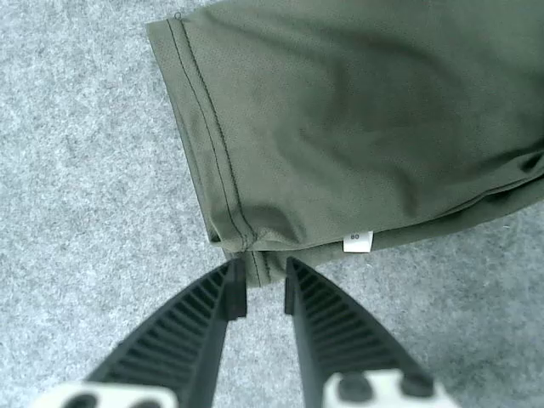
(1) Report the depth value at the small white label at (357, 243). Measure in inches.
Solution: 8.8 inches.
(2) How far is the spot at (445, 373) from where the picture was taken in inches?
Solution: Estimated at 8.9 inches.
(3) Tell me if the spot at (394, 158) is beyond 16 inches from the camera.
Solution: nope
